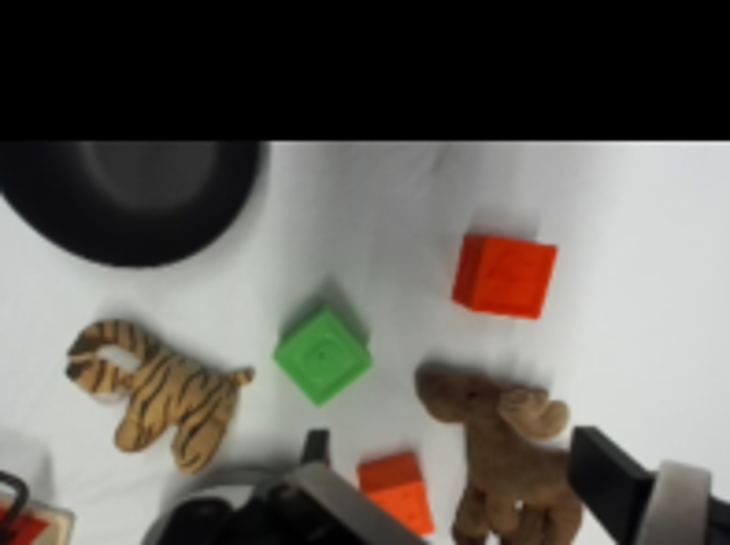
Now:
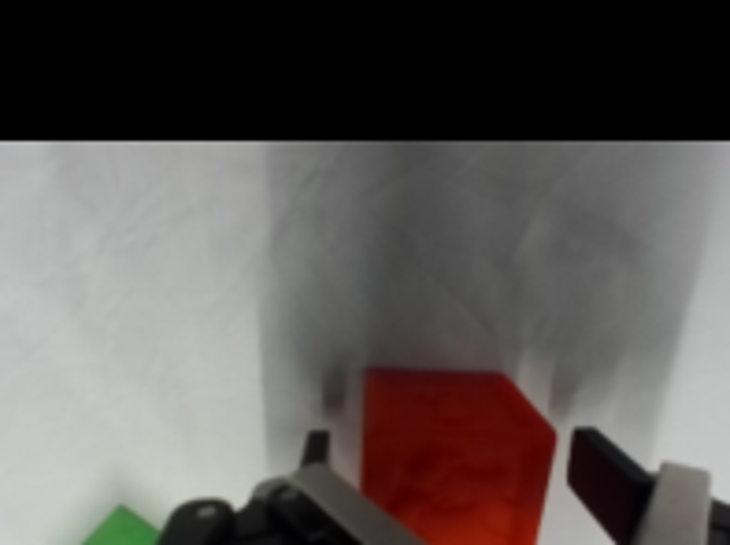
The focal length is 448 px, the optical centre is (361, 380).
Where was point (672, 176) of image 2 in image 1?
[597, 159]
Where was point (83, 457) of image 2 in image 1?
[316, 266]
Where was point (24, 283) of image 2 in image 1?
[313, 172]
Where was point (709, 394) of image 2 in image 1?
[607, 260]
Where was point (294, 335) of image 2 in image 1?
[432, 212]
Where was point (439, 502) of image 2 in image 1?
[504, 268]
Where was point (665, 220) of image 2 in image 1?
[593, 177]
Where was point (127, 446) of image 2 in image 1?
[340, 262]
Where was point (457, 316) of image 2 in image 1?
[505, 211]
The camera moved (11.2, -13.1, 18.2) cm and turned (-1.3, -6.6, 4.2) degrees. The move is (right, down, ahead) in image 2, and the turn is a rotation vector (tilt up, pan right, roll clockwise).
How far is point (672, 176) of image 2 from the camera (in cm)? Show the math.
In image 1: (597, 159)
Lens distortion: small
Corrected for the turn = (597, 159) rotated by (1.3, 6.6, -4.2) degrees = (652, 110)
Parallax in y = 110 - 176 = -66 px
Pixels from centre = 110 - 380 = -270 px
Depth = (focal length * move down - pixels from centre * move ahead) / parallax = (448 * (-13.1) - (-270) * 18.2) / (-66) = (-5868.8 - (-4914)) / (-66) = -954.8 / (-66) = 14.5 cm
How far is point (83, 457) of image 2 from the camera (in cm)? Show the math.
In image 1: (316, 266)
Lens distortion: small
Corrected for the turn = (316, 266) rotated by (1.3, 6.6, -4.2) degrees = (359, 258)
Parallax in x = 359 - 83 = 276 px
Pixels from centre = 359 - 361 = -2 px
Depth = (focal length * move right - pixels from centre * move ahead) / parallax = (448 * 11.2 - (-2) * 18.2) / 276 = (5017.6 - (-36.4)) / 276 = 5054 / 276 = 18.3 cm
